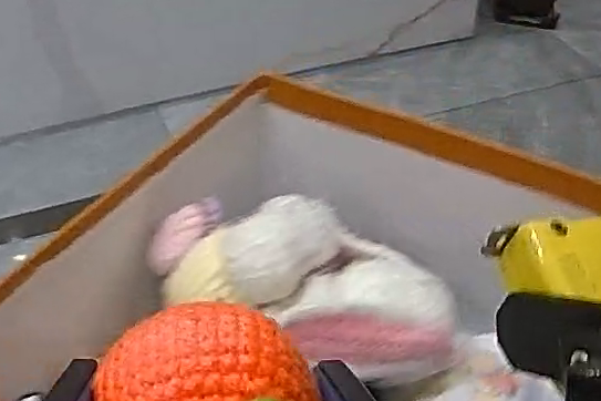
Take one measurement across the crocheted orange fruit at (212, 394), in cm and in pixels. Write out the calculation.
Physical span ≈ 3.4 cm
Edges: (95, 399), (317, 391)
Span in the image = sqrt((317 - 95)^2 + (399 - 391)^2) = 222 px
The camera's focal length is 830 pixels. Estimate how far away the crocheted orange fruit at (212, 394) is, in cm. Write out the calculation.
Distance = focal length * physical span / span in the image = 830 * 3.4 / 222 = 12.7 cm
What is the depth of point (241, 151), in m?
0.393
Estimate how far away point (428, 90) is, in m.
1.341
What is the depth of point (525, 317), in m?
0.174
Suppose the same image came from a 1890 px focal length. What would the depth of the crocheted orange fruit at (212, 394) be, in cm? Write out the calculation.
Distance = focal length * physical span / span in the image = 1890 * 3.4 / 222 = 28.9 cm
